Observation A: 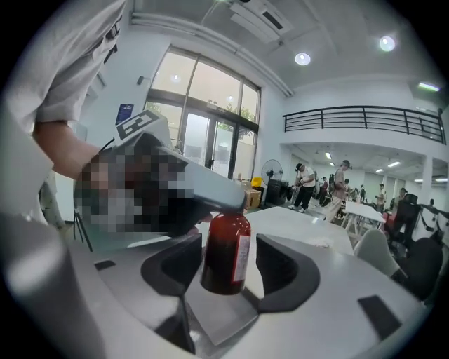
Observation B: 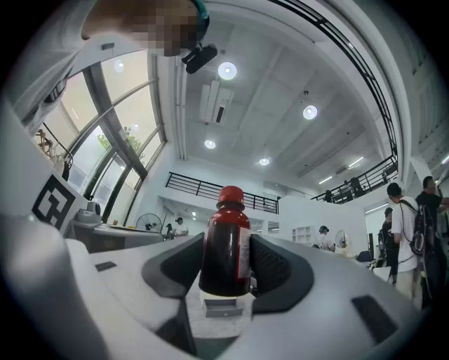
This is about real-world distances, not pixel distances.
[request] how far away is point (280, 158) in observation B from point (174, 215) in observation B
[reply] ~842 cm
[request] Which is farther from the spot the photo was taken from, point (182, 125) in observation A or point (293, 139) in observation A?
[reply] point (293, 139) in observation A
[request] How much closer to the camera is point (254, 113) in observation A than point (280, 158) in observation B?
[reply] 247 cm
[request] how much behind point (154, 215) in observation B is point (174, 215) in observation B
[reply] ~459 cm
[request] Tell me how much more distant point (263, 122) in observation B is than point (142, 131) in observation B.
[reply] ~181 cm
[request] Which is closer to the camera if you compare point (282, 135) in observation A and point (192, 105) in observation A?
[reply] point (192, 105) in observation A
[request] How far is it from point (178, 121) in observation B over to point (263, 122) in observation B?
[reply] ~363 cm
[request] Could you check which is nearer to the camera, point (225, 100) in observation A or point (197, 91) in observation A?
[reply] point (197, 91) in observation A
